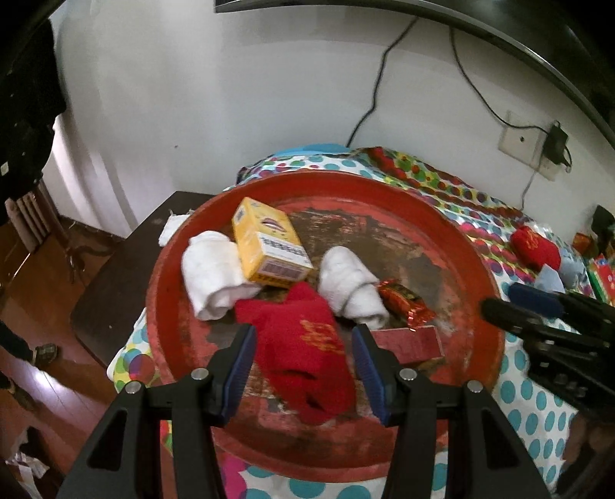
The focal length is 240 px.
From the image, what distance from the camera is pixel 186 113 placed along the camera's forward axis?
1.424 feet

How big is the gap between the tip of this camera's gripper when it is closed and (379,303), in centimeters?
7.5

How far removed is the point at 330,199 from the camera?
315 millimetres

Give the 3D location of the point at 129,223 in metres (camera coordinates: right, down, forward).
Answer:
(-0.820, -0.194, 0.882)

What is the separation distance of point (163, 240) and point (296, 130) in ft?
1.217

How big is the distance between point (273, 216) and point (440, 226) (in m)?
0.198

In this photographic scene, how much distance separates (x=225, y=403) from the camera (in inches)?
2.58

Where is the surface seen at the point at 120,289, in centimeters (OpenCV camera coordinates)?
(-37.5, 5.1, 37.4)

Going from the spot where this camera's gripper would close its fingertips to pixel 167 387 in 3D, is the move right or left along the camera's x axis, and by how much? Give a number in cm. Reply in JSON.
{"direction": "left", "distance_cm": 5.1}

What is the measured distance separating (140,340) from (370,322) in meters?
0.203

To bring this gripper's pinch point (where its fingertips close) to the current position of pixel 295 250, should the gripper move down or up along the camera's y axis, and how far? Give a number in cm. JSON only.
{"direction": "up", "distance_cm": 4.7}

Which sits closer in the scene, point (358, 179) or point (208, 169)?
point (358, 179)

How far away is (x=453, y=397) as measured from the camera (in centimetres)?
6.1

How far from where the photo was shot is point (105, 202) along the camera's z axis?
32.92 inches

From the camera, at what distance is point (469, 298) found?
0.674ft

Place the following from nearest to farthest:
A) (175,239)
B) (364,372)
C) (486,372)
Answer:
(364,372) → (486,372) → (175,239)

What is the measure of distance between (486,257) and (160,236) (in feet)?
2.043

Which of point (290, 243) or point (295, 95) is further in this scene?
point (295, 95)

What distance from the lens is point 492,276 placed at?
0.183m

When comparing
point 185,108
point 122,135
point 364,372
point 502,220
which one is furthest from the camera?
point 122,135

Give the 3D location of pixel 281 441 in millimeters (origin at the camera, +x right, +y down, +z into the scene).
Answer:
(-15, 120, 127)

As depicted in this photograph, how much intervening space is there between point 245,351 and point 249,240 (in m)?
0.115

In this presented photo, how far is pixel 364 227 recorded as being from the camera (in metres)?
0.280

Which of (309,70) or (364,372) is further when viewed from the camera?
(309,70)

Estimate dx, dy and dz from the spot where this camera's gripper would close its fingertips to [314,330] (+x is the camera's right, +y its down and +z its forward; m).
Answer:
(0.007, 0.004, 0.004)

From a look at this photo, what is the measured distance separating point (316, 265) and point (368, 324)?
8.6cm

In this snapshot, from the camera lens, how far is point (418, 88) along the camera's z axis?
28.1cm
